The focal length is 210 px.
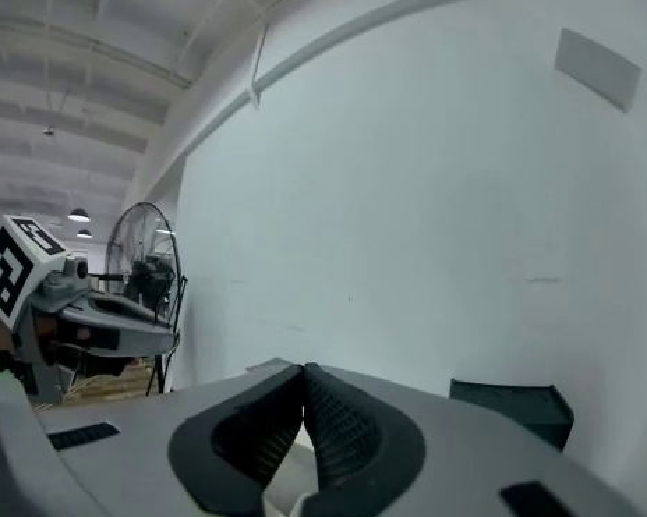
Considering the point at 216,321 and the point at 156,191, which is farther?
the point at 156,191

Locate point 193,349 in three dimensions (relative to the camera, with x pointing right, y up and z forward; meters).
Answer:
(-0.845, -0.605, 1.167)

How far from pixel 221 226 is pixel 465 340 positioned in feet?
3.86

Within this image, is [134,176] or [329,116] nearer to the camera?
[329,116]

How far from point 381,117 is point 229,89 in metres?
1.34

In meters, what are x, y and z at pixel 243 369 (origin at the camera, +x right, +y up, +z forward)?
(-0.360, -0.518, 0.859)

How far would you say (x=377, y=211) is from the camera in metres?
0.60

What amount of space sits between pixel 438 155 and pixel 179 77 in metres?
3.24

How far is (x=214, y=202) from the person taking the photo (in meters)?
1.18

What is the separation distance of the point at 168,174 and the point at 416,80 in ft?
8.41

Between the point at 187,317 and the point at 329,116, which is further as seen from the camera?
the point at 187,317

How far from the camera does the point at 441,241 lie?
1.618ft

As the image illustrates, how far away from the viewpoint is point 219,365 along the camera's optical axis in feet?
3.19

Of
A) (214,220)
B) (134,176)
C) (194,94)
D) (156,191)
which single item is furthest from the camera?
(134,176)

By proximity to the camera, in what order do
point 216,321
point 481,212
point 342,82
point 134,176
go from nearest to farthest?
1. point 481,212
2. point 342,82
3. point 216,321
4. point 134,176

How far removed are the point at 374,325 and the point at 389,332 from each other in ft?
0.15

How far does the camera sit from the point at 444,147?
1.649 feet

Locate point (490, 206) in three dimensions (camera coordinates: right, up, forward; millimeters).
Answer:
(401, 121, 434)

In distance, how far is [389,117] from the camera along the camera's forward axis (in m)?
0.60

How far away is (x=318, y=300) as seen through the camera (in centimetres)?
67.4

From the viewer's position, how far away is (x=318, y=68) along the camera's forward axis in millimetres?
802

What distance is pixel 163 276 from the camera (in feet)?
3.30

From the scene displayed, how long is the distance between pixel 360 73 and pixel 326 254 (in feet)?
2.40
